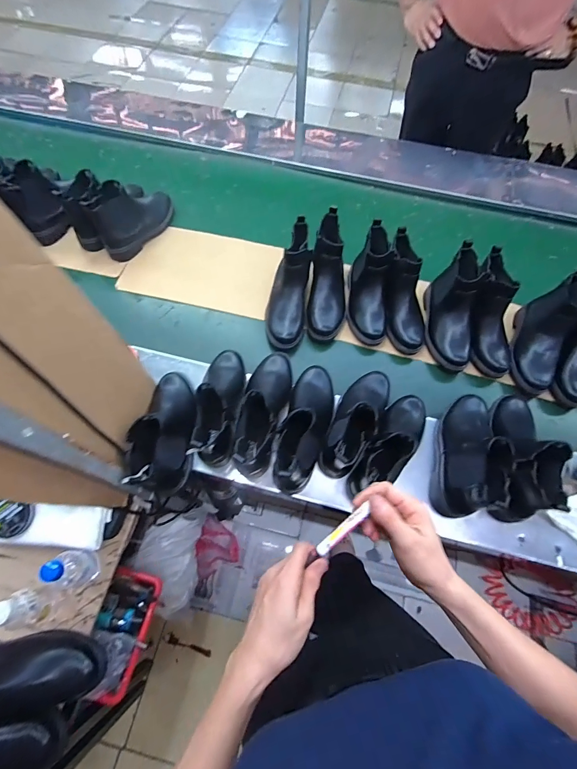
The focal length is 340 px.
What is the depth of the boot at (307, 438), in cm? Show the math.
Edge pixels: (323, 368), (282, 493)
Real size ≈ 25.2 cm
Size in the image = sqrt((323 - 282)^2 + (493 - 368)^2) = 132 px
Depth = focal length * real size / size in the image = 340 * 25.2 / 132 = 64.9 cm
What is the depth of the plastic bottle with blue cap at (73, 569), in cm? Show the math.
Edge pixels: (39, 569), (100, 572)
Real size ≈ 10.6 cm
Size in the image = sqrt((100 - 39)^2 + (572 - 569)^2) = 61 px
Depth = focal length * real size / size in the image = 340 * 10.6 / 61 = 59.1 cm
